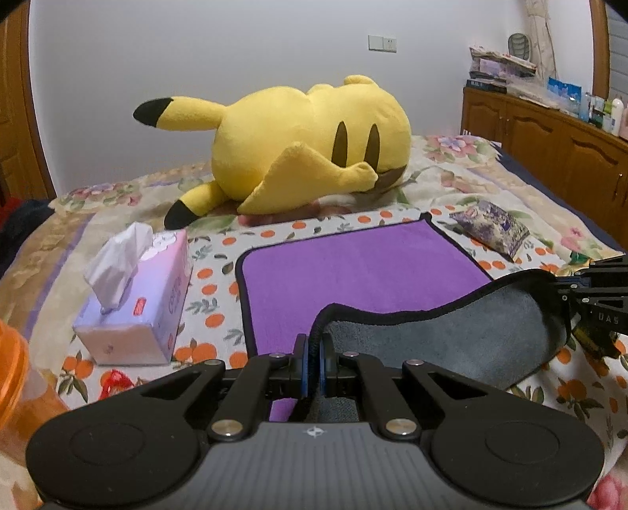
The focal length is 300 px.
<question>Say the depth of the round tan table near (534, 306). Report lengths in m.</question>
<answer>I can't spot any round tan table.</answer>
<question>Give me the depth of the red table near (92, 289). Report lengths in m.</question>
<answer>The camera can't see the red table from here.</answer>
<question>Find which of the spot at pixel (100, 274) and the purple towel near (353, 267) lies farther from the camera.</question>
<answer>It would be the purple towel near (353, 267).</answer>
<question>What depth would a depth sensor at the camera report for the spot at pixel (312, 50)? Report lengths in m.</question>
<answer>1.257m, roughly.</answer>
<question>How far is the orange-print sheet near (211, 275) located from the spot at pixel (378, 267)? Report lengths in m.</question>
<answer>Somewhere around 0.203m.</answer>
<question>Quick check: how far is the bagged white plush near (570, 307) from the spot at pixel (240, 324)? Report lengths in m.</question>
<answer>I can't answer that: there isn't a bagged white plush in the photo.</answer>
